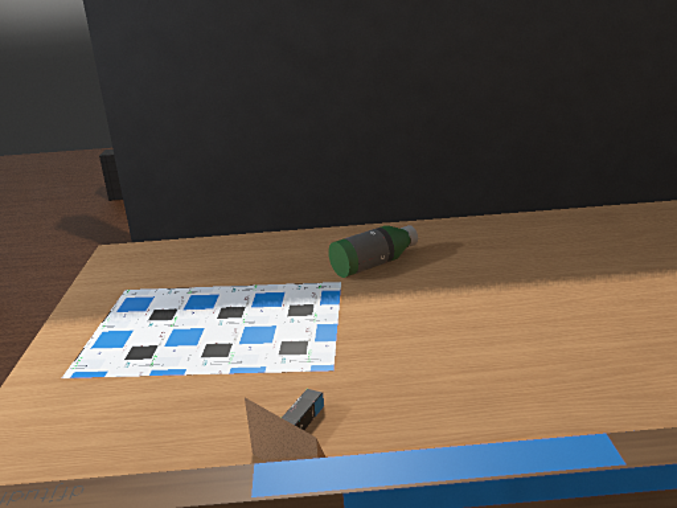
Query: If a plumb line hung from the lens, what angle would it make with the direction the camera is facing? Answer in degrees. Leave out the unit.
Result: 66
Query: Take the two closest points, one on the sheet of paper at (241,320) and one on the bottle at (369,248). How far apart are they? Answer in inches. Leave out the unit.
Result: 0.4
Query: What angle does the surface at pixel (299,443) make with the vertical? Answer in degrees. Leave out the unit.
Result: 0
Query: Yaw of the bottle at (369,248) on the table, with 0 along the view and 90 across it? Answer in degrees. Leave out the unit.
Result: 57
